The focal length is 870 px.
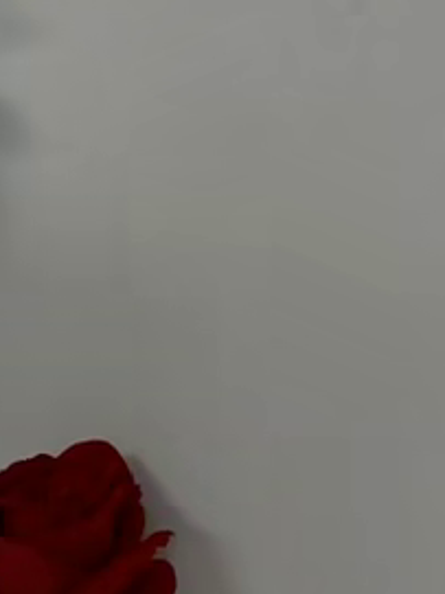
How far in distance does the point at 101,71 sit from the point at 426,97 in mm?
145

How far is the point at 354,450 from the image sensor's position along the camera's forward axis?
0.307 metres

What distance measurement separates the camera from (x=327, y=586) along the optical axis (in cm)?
30.6

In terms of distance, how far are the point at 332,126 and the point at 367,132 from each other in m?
0.014

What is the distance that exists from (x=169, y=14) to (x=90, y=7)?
4.3 cm

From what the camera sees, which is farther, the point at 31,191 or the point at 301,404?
the point at 31,191

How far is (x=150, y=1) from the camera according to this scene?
37.6 cm

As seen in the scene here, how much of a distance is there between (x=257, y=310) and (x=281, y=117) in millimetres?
72

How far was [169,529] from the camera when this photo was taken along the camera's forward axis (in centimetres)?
34.3

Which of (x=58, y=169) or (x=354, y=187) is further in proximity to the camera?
(x=58, y=169)

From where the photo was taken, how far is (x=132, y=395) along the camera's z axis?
1.181 feet

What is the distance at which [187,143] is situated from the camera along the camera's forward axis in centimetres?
35.9

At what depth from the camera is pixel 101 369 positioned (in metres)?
0.370

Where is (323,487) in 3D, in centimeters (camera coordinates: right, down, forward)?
(3.7, 7.0, 31.2)

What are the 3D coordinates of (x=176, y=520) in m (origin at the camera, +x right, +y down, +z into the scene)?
(-0.019, 0.091, 0.343)

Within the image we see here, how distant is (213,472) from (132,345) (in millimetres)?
65

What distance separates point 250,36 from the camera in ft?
1.144

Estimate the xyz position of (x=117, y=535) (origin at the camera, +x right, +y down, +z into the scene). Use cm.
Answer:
(-3.9, 8.8, 30.8)

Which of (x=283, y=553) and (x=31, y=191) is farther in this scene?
(x=31, y=191)

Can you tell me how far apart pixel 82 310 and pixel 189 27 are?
12.3 centimetres

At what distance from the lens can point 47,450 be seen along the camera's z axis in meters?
0.380
